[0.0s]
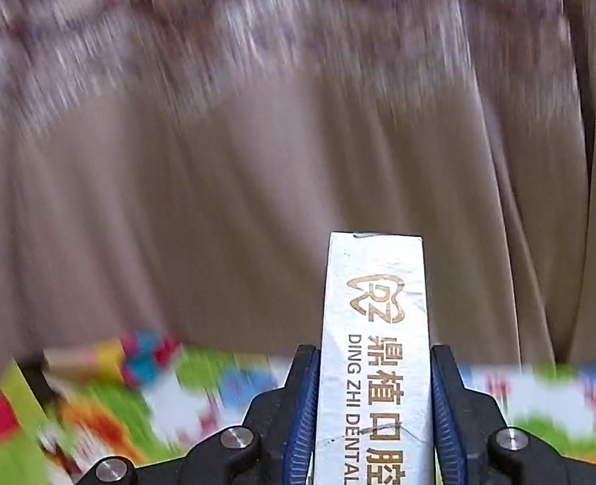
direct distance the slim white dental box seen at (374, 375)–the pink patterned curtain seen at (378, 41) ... 20.3 inches
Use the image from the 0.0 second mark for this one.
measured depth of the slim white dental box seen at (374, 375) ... 4.1 inches
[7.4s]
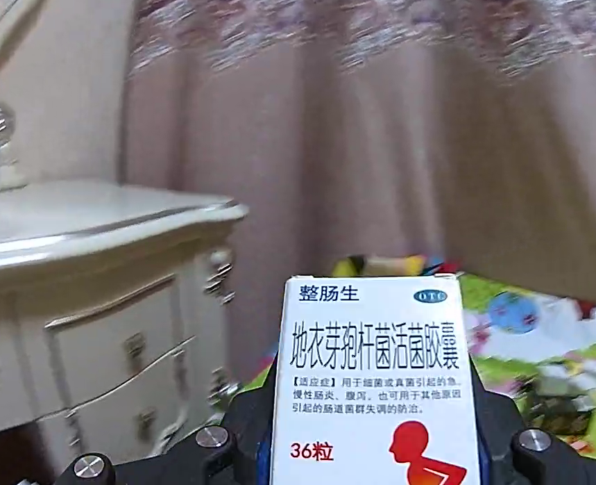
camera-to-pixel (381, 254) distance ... 30.7 inches
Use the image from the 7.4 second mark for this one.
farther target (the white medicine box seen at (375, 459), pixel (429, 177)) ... Pixel (429, 177)
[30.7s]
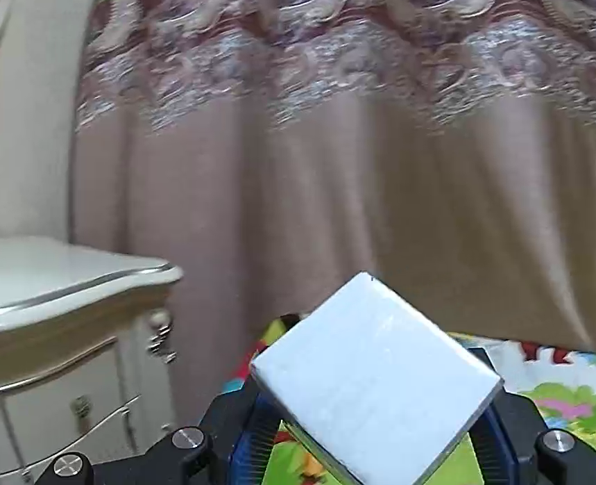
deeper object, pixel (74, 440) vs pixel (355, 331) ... Pixel (74, 440)
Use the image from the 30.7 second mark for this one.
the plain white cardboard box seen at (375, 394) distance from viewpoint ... 3.0 inches
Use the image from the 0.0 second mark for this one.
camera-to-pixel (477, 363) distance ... 24.8 inches
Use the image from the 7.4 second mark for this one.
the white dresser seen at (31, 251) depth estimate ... 13.6 inches
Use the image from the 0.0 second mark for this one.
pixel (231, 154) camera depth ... 22.8 inches
